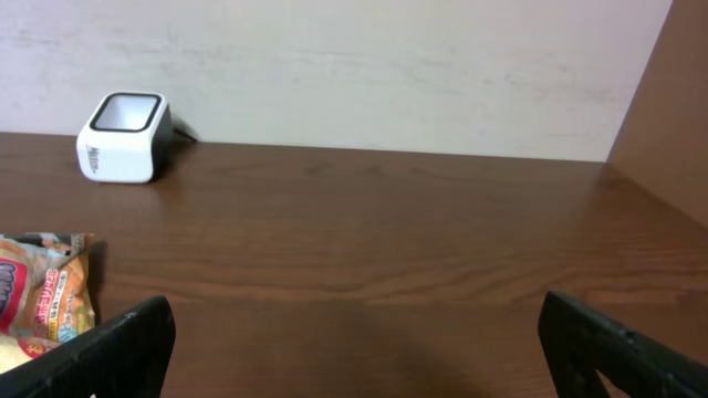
Need the left-right offset of the orange-printed packet at <45, 303> wrt the fingertips. Reply in plain English.
Answer:
Roughly 22.0cm to the left for the orange-printed packet at <45, 303>.
Determine if the end effector, advanced 30cm along its pointing direction, would still be short of the orange-printed packet at <45, 303>. (yes/no)
Answer:
No
